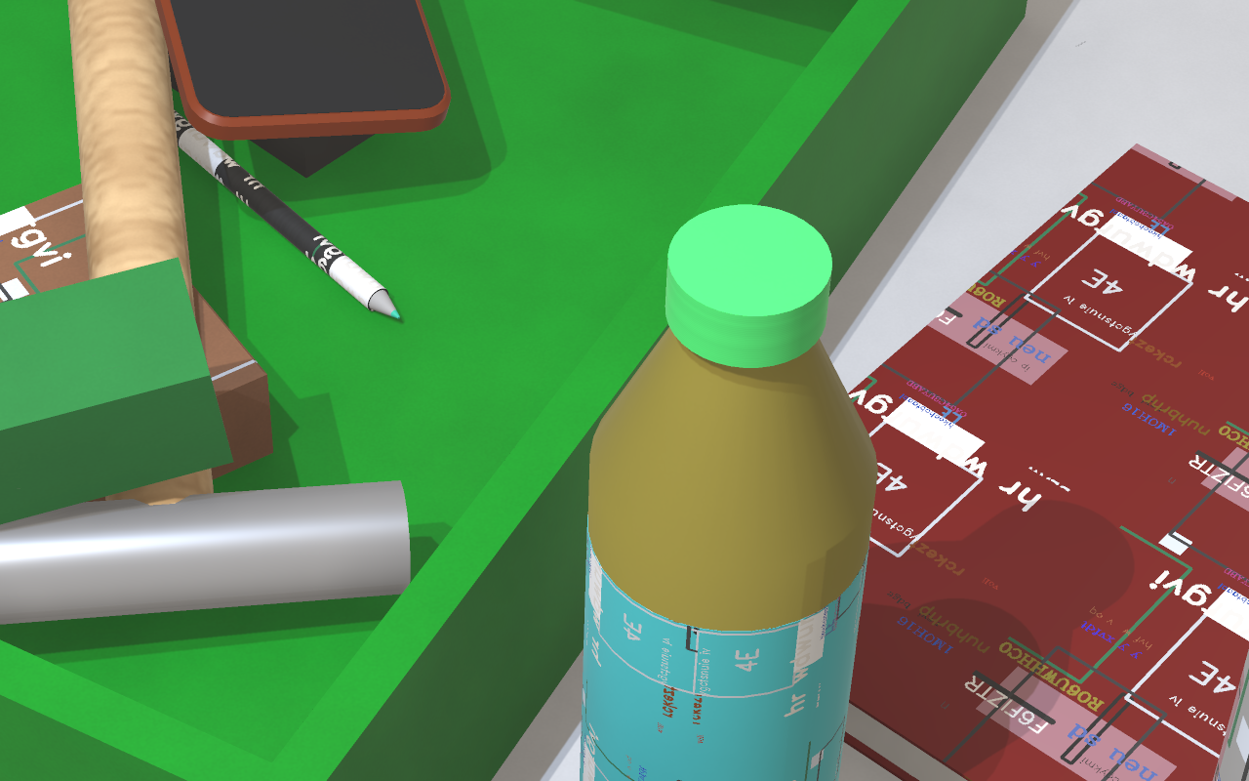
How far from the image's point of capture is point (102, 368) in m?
0.65

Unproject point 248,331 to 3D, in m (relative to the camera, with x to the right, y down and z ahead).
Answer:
(-0.098, -0.015, 0.778)

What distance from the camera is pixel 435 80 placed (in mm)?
785

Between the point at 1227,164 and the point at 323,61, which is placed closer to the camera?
the point at 323,61

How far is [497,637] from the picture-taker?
2.132 ft

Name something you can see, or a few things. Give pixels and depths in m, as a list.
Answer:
- bottle [728, 523]: 0.561 m

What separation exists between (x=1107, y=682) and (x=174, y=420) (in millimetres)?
220

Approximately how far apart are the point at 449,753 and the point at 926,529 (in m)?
0.14

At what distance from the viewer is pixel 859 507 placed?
57.3 centimetres

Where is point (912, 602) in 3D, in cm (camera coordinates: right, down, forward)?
(6.8, 5.0, 70.2)

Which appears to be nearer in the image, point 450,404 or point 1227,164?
point 450,404

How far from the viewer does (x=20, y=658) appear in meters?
0.61

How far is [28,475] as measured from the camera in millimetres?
658

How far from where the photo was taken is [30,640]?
2.305 feet

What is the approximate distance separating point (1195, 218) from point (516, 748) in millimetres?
246

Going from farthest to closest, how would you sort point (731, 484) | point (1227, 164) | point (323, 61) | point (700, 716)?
point (1227, 164) > point (323, 61) > point (700, 716) > point (731, 484)

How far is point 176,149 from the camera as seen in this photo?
76.6 cm

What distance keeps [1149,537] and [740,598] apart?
182mm
